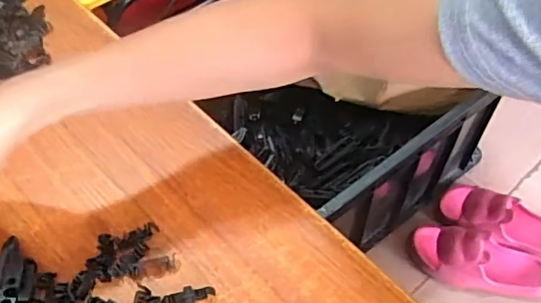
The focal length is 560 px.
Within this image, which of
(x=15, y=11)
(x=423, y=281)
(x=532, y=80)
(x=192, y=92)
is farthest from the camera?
(x=423, y=281)

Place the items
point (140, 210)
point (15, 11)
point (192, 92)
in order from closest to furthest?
1. point (192, 92)
2. point (140, 210)
3. point (15, 11)

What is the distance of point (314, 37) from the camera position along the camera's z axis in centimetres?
35.6

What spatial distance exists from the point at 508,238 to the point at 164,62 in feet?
2.82

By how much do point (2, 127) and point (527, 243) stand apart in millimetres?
944

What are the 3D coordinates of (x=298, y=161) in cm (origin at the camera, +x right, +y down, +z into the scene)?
(4.4, 1.6, 87.7)

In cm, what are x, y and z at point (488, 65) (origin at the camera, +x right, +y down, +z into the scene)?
(10.8, -4.3, 28.0)

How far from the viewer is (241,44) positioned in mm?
363

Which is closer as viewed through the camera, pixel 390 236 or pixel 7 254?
pixel 7 254

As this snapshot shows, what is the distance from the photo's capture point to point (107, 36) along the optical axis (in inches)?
20.99

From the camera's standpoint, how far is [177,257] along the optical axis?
0.40 metres

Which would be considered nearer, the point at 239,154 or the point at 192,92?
the point at 192,92

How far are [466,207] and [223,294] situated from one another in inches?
30.30

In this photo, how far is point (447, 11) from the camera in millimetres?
284

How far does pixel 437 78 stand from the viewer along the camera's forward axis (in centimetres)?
33.3

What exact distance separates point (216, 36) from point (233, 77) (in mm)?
30

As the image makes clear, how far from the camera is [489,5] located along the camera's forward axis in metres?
0.27

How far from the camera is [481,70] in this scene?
0.28 m

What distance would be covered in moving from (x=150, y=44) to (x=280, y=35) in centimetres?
8.4

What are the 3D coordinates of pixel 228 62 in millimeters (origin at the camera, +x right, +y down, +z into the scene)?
(-28, -58, 367)

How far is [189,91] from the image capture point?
0.38 metres

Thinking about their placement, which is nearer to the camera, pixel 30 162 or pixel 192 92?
pixel 192 92
